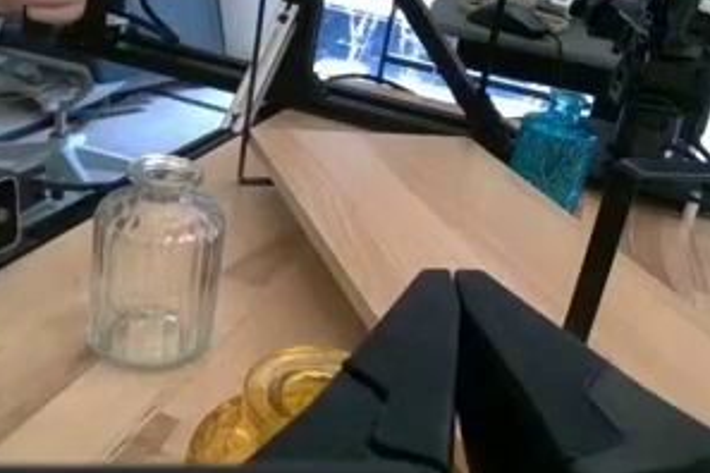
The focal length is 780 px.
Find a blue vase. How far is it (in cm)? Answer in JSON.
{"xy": [558, 139], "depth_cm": 63.0}
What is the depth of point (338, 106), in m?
0.816
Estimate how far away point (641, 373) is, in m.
0.378
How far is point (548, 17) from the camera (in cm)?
120.8
